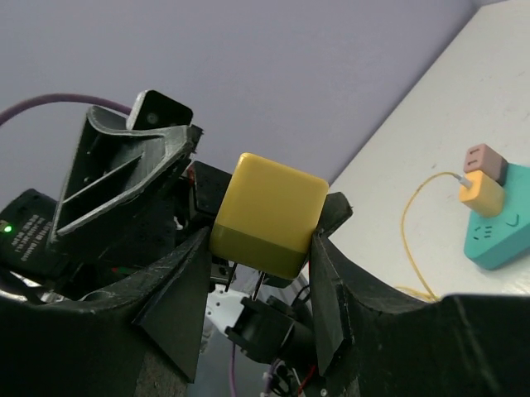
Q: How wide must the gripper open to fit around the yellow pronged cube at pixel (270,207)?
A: roughly 3.8cm
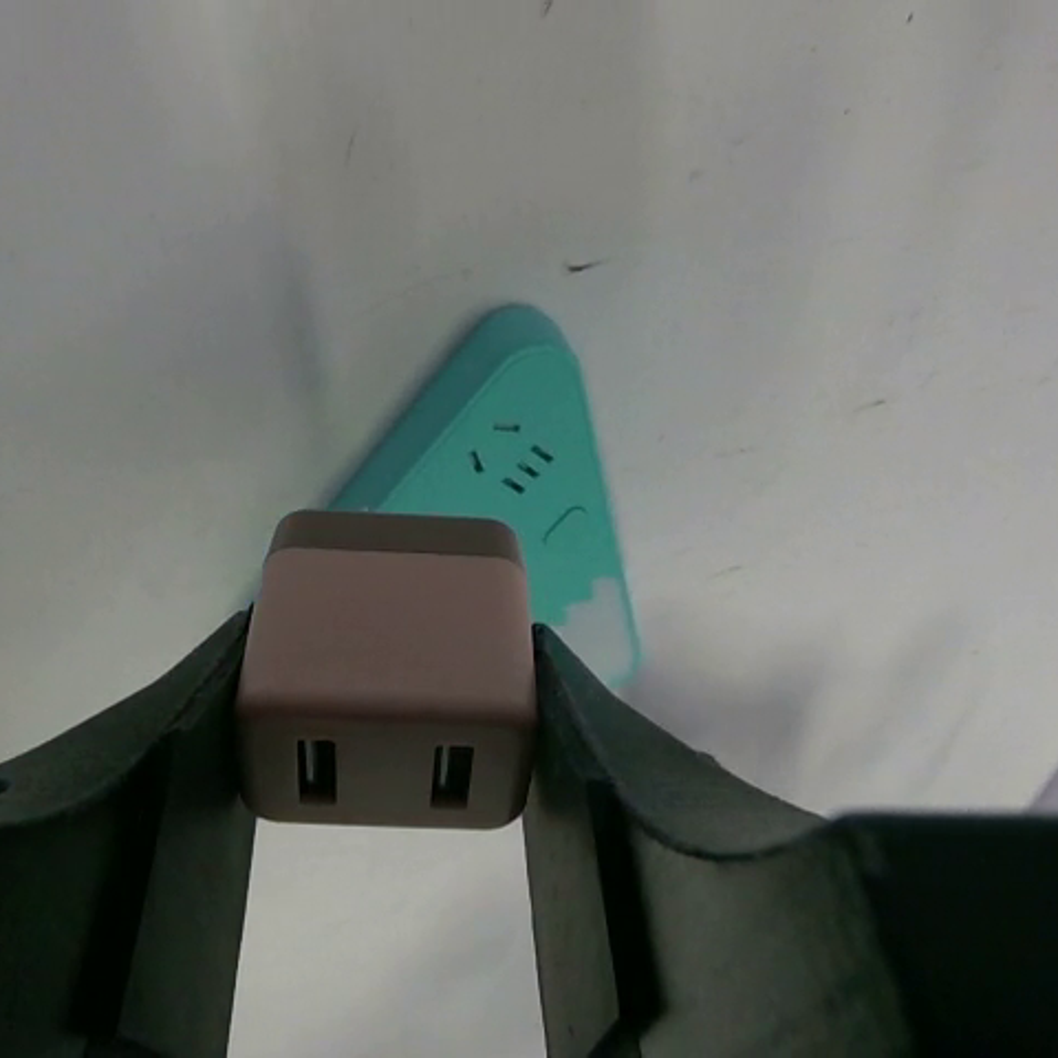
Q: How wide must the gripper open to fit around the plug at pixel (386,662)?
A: roughly 3.9cm
